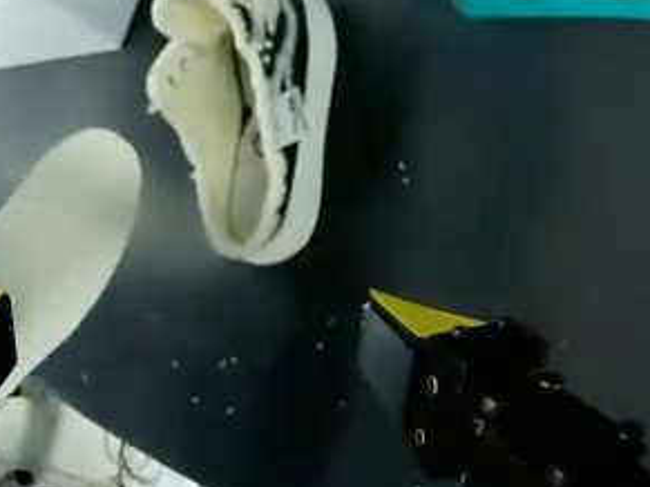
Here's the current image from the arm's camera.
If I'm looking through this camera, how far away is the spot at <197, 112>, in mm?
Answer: 320 mm.
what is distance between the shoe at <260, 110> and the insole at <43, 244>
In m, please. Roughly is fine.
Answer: 0.15 m.
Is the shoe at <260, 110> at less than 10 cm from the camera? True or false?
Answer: False.
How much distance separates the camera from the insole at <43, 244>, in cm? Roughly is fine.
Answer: 21 cm.
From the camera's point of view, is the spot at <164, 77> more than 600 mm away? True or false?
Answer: False.
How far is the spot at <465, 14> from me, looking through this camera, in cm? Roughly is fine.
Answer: 33 cm.
